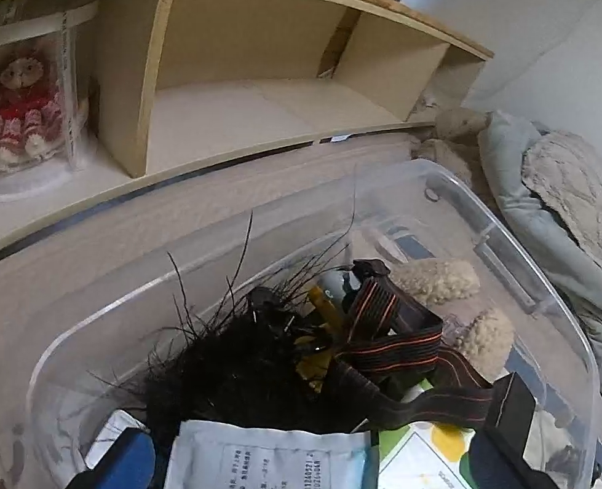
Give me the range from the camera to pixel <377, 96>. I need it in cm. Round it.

92 centimeters

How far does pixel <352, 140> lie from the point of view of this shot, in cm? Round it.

78 centimeters

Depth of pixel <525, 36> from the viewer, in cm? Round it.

87 centimeters

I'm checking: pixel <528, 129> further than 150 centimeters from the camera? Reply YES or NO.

NO

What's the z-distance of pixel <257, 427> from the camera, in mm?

168 millimeters

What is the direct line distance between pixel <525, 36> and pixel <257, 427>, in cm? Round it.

123 centimeters

